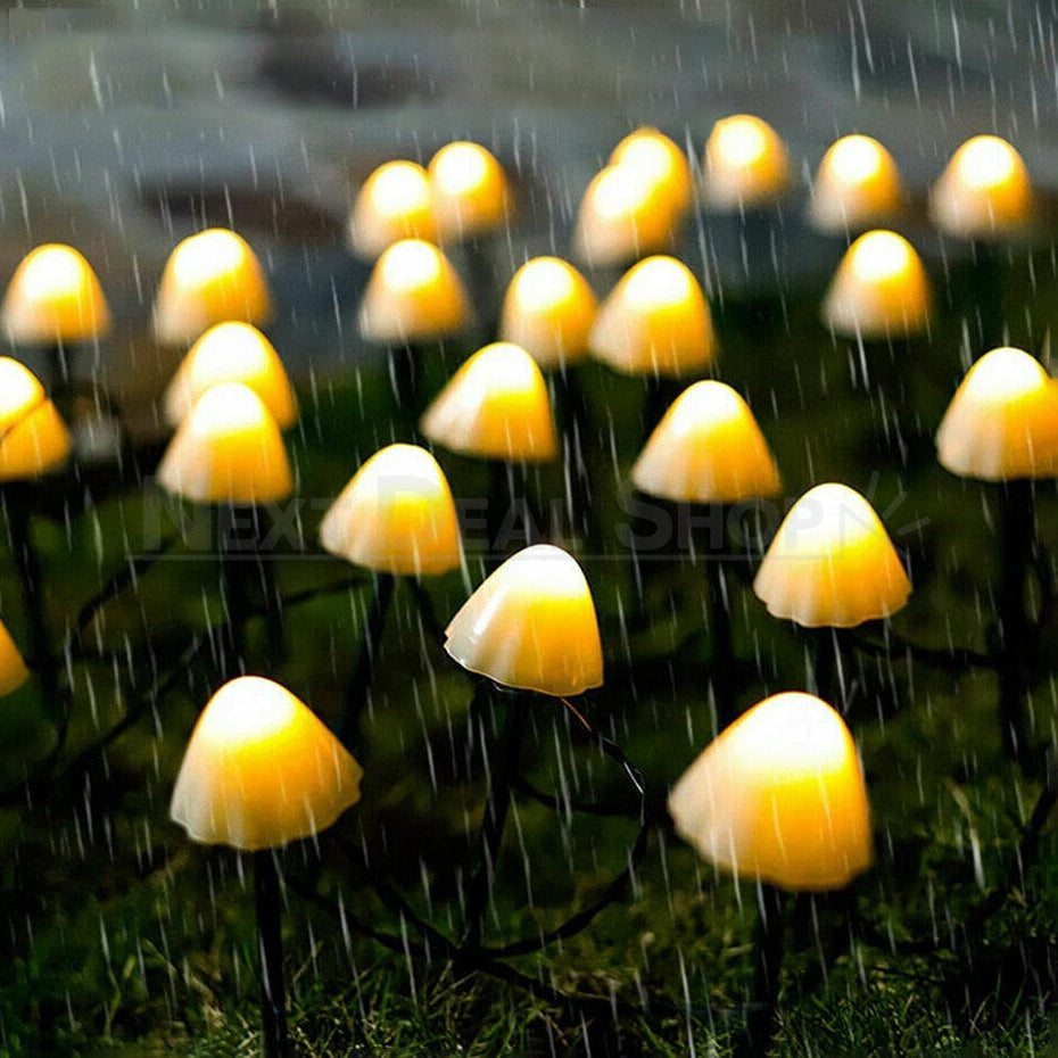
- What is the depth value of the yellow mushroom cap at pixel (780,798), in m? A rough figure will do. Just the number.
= 0.54
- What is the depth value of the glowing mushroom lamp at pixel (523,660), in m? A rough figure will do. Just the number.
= 0.59
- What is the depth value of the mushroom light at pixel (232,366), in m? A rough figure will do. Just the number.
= 0.73
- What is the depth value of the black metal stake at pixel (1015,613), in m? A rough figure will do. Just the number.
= 0.75
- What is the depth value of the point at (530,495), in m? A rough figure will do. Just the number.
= 0.84
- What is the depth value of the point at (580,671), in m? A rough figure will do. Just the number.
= 0.59
